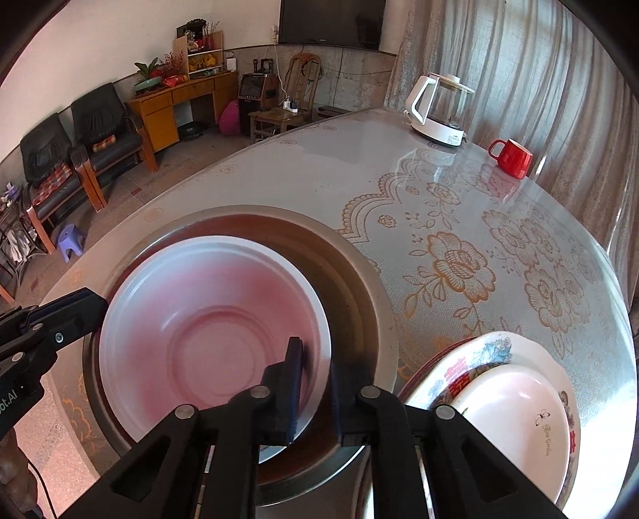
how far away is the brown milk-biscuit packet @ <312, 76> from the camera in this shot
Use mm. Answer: The camera can't see the brown milk-biscuit packet from here.
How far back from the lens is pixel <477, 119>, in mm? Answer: ~1093 millimetres
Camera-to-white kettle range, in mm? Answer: ~396 millimetres
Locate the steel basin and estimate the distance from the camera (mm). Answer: <360, 280>, 134 millimetres
